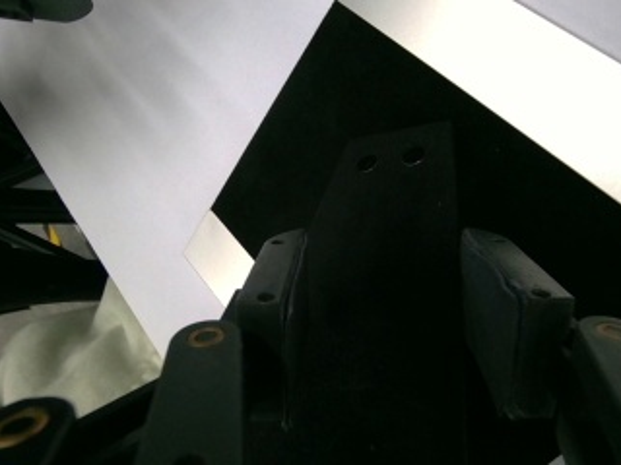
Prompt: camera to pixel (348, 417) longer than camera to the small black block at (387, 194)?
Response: nope

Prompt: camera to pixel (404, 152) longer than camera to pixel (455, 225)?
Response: yep

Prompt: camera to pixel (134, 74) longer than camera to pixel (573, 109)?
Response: yep

